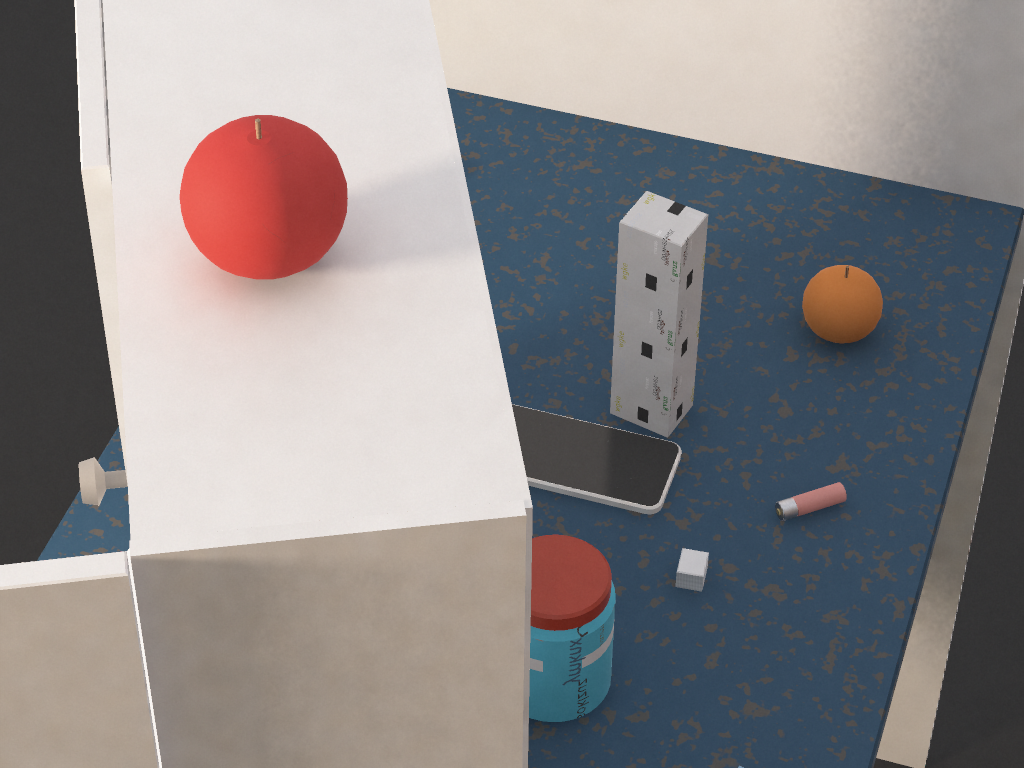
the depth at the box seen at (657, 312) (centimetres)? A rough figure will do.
Around 176 cm.
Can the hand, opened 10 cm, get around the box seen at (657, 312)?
yes
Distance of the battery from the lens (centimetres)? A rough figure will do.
178 cm or so.
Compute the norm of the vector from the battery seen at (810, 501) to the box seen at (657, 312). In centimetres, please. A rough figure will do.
Roughly 17 cm in a straight line.
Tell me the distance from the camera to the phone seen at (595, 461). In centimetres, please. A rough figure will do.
Estimated at 181 cm.
